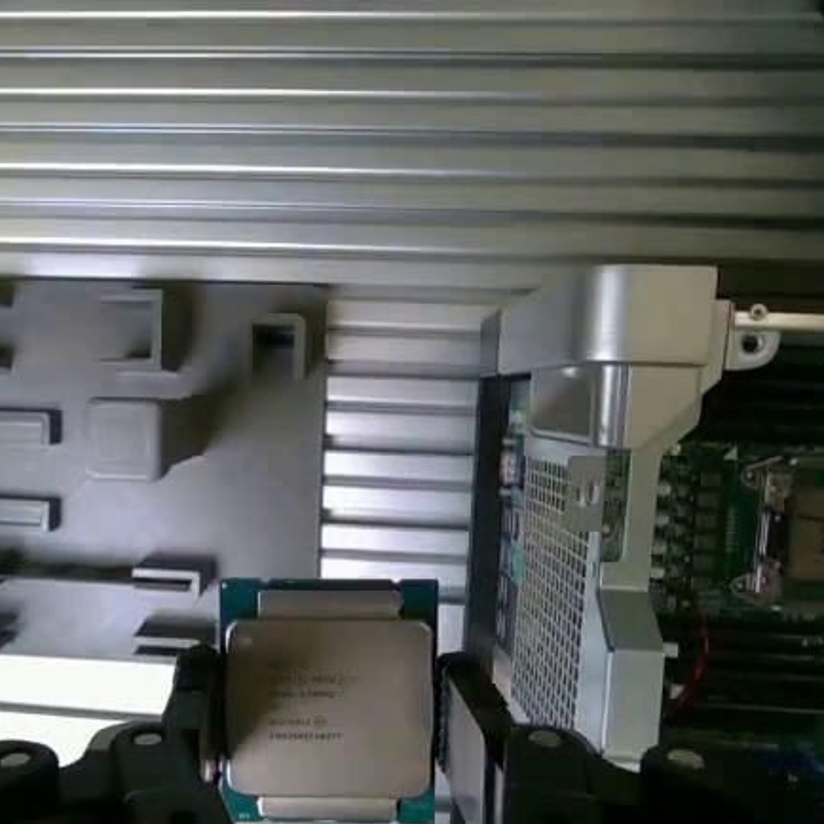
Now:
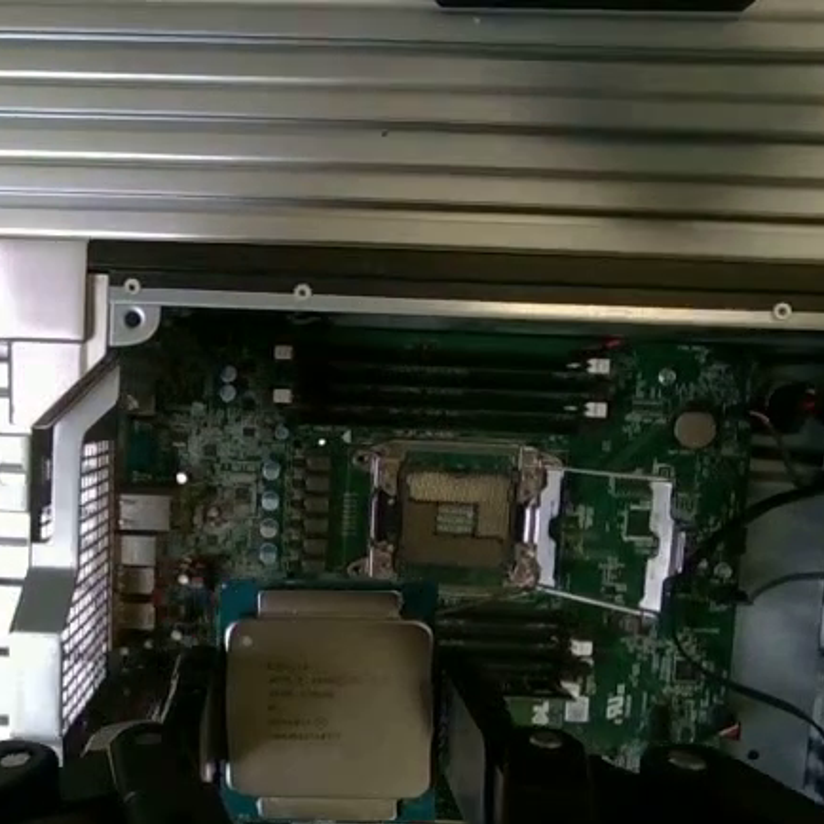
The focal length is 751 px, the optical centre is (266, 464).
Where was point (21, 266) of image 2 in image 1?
[639, 291]
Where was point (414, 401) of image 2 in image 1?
[805, 417]
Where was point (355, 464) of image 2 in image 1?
[743, 480]
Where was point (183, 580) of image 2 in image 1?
hidden
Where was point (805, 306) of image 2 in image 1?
out of view
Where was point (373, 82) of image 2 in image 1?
[750, 95]
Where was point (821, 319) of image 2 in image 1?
out of view
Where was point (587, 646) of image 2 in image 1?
out of view
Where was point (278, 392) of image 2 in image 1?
hidden
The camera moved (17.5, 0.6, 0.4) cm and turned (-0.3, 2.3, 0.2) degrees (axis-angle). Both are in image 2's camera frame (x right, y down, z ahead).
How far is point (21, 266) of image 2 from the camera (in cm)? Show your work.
Match in image 1: (639, 291)
Lens distortion: small
With the camera's turn undone = (639, 291) rotated by (0.3, -2.3, -0.2) degrees = (602, 289)
Disparity in x = 602 − 21 = 581 px
Pixels from centre = 602 − 266 = 336 px
Depth = (focal length × move right − pixels from centre × move ahead) ÷ disparity = (751 × 17.5 − 336 × 0.4) ÷ 581 = (13142.5 − 134.4) ÷ 581 = 13008.1 ÷ 581 = 22.4 cm
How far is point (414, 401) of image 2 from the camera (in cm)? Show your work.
Match in image 1: (805, 417)
Lens distortion: small
With the camera's turn undone = (805, 417) rotated by (0.3, -2.3, -0.2) degrees = (761, 413)
Disparity in x = 761 − 414 = 347 px
Pixels from centre = 761 − 266 = 495 px
Depth = (focal length × move right − pixels from centre × move ahead) ÷ disparity = (751 × 17.5 − 495 × 0.4) ÷ 347 = (13142.5 − 198) ÷ 347 = 12944.5 ÷ 347 = 37.3 cm
